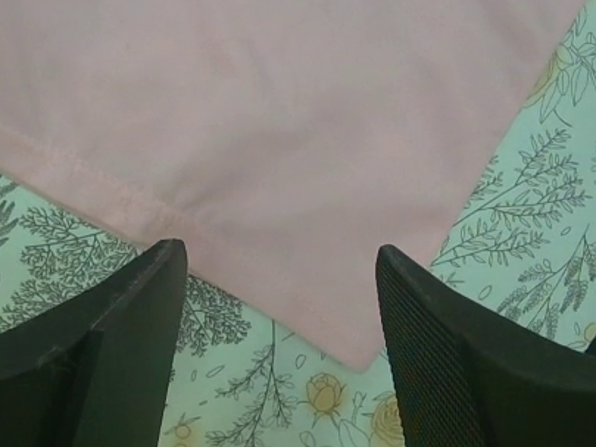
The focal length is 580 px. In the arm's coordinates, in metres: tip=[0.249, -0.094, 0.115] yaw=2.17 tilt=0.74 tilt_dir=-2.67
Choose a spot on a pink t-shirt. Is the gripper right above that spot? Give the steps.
Pink t-shirt: pixel (258, 44)
Where the gripper would land: (251, 194)
Offset right in the picture ~ 0.002 m
Offset up in the picture ~ 0.064 m
Picture right, in the arm's axes = (cos(yaw), sin(yaw)) = (cos(2.17), sin(2.17)) = (-0.564, 0.826)
Picture up, in the arm's axes = (-sin(yaw), cos(yaw)) = (-0.826, -0.564)
Move = offset right * picture right + offset up * picture up = 0.002 * (-0.564, 0.826) + 0.064 * (-0.826, -0.564) = (-0.054, -0.034) m
Goal = tip + move = (0.249, -0.094) + (-0.054, -0.034) = (0.195, -0.128) m
Length of the move = sqrt((-0.054)**2 + (-0.034)**2) = 0.064 m
Lined up (within 0.02 m)? 0.064 >= 0.02, so no
